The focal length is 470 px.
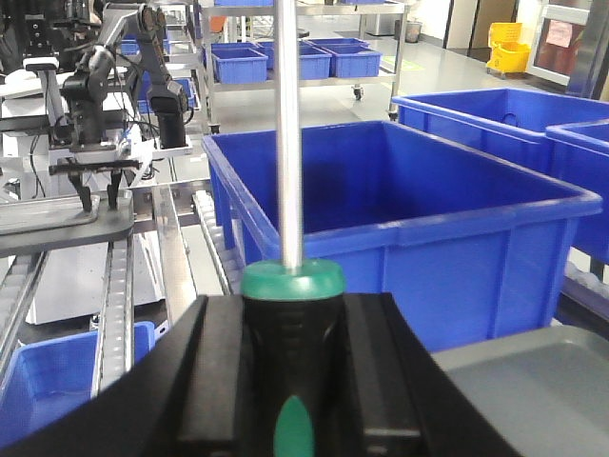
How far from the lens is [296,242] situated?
0.354 feet

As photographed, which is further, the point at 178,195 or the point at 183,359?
the point at 178,195

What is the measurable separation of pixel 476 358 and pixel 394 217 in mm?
392

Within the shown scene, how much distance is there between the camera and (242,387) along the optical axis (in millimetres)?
83

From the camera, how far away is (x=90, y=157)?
84.3cm

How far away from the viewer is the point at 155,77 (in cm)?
119.7

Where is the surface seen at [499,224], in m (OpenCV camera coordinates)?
(0.187, 0.015, 0.432)

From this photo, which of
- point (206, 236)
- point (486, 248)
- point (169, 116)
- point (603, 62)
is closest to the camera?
point (486, 248)

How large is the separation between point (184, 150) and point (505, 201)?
37.85 inches

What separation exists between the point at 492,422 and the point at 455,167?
1.201 feet

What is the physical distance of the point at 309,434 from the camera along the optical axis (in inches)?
3.82

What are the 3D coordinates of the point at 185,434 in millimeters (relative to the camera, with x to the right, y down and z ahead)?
(-17, 34, 71)

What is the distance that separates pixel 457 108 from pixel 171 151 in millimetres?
769

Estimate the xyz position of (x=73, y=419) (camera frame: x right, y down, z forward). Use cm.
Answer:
(-3.2, 3.0, 6.8)

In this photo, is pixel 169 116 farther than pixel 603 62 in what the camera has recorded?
Yes

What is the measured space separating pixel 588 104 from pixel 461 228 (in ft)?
2.65

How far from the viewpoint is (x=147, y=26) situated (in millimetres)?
1047

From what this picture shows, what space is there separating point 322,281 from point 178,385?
0.04 metres

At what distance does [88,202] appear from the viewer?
2.952ft

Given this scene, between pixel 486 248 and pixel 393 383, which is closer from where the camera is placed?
pixel 393 383

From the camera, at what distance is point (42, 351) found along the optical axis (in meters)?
1.18

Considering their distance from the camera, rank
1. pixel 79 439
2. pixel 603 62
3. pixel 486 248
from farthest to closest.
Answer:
pixel 603 62, pixel 486 248, pixel 79 439

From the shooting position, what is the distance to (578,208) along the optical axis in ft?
1.51
